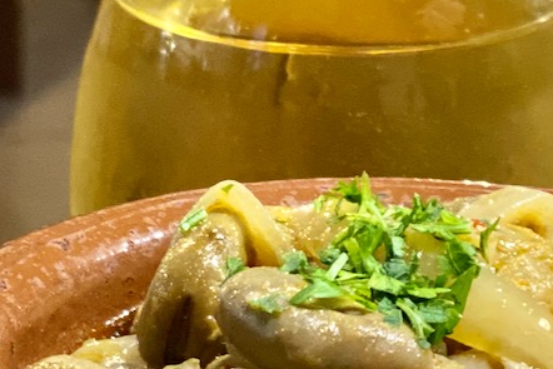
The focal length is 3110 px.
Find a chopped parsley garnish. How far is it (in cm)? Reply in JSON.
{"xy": [387, 264], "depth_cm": 52.2}
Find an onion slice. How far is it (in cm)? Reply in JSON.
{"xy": [528, 337], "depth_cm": 50.5}
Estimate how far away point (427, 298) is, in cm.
51.1
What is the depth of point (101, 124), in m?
0.661
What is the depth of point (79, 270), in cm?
55.7
